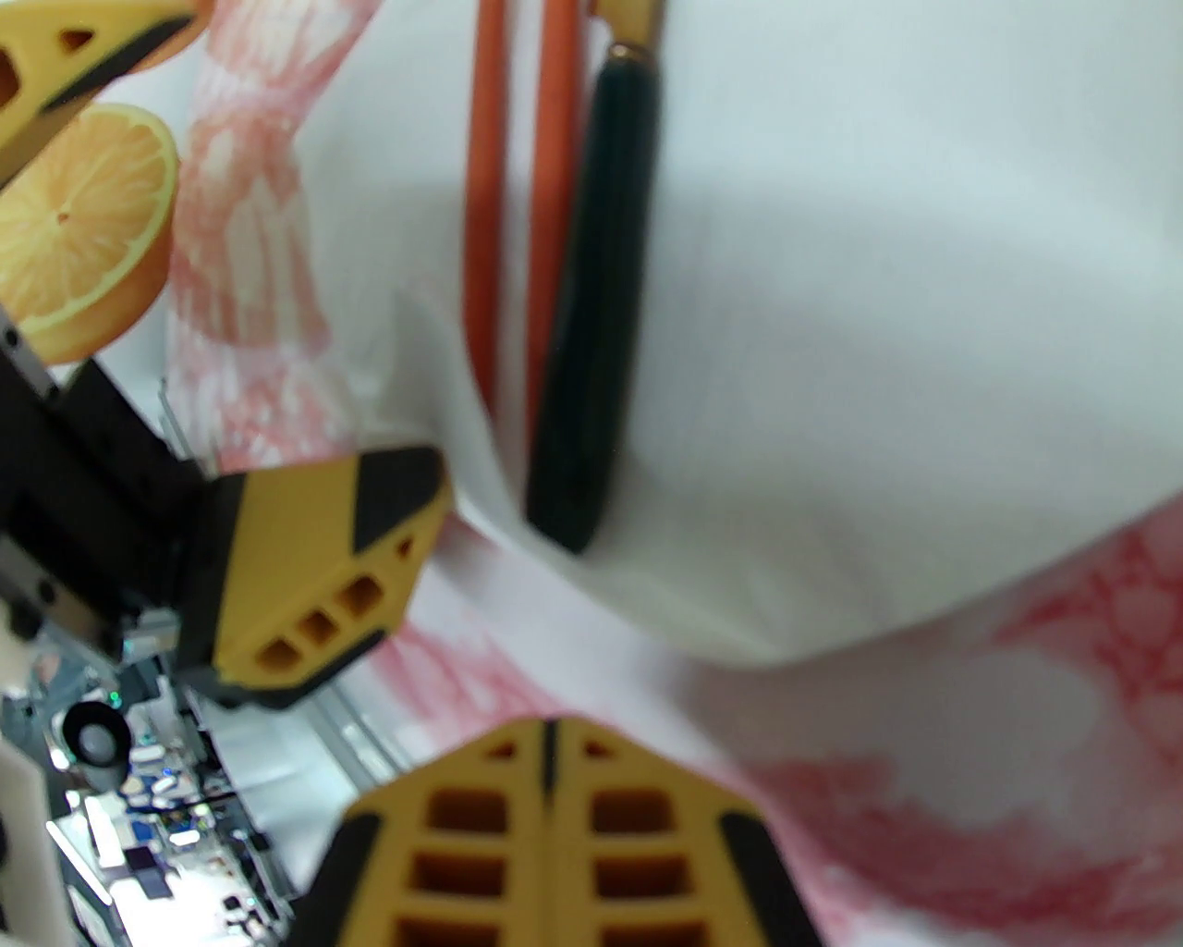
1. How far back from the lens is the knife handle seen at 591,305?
93mm
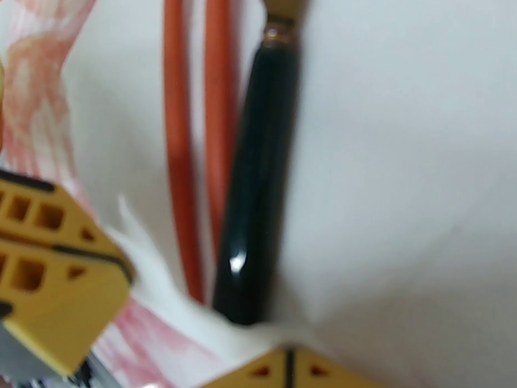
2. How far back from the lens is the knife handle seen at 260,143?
80mm
